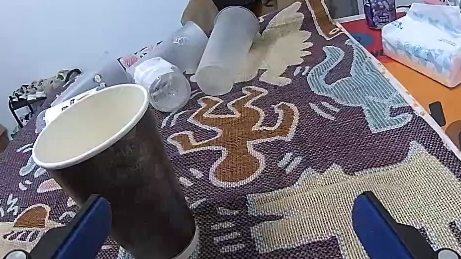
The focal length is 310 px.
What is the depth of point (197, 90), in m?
0.50
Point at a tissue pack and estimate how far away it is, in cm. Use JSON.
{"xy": [430, 39], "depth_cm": 33.4}
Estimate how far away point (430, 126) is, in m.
0.27
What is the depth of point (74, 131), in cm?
20.8
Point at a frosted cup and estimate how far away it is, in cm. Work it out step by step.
Position in the image: (236, 25)
Opposite edges: (207, 44), (245, 58)
Apparent span = √((245 − 207)² + (58 − 44)²) = 40 px
True span ≈ 6.8 cm
Distance = focal length × true span / apparent span = 310 × 6.8 / 40 = 52.7 cm
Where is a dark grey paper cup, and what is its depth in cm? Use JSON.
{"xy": [104, 146], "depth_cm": 15.1}
